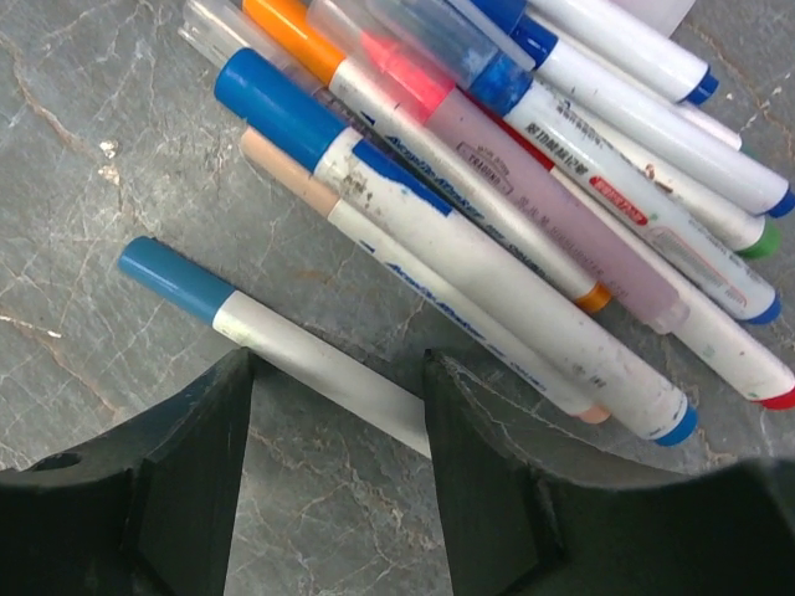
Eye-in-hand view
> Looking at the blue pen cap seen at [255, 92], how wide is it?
Around 1.4 centimeters
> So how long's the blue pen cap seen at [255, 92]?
Around 3.0 centimeters
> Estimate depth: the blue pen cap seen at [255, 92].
Around 12.6 centimeters
